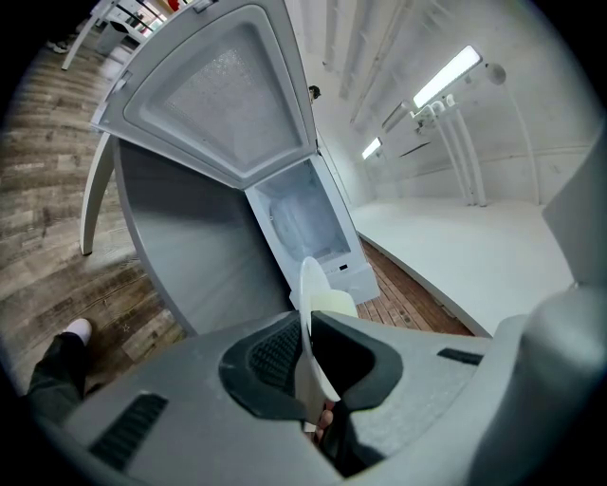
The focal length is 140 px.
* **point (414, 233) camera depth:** 1342 millimetres
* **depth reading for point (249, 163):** 303 millimetres
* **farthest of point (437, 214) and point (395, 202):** Point (395, 202)
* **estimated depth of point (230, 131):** 195 millimetres
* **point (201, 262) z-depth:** 189 millimetres
